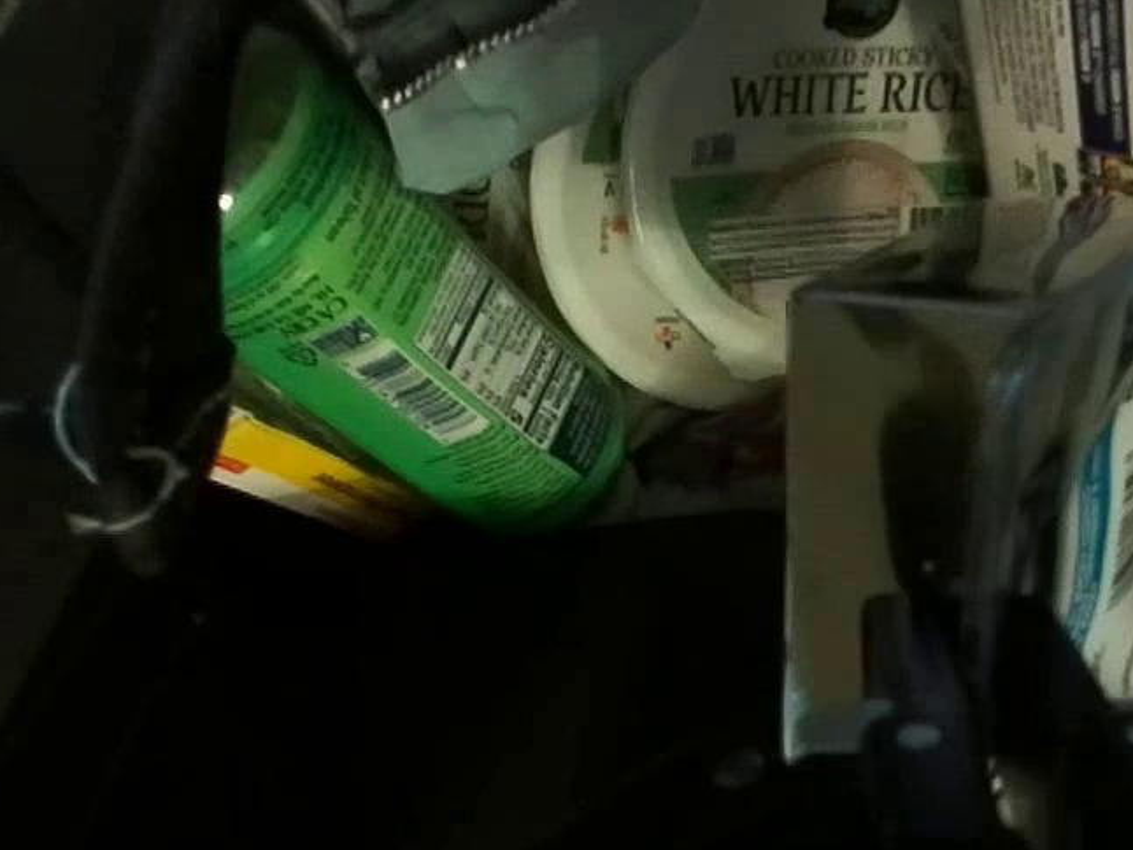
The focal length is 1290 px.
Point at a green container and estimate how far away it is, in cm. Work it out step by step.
Location: (383, 325)
Edge pixels: (286, 394), (462, 233)
Apparent size = √((462 − 286)² + (394 − 233)²) = 239 px
Real size ≈ 6.1 cm
Depth = focal length × real size / apparent size = 1290 × 6.1 / 239 = 32.9 cm
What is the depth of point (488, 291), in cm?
34.2
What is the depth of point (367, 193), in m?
0.301
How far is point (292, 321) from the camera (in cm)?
30.3
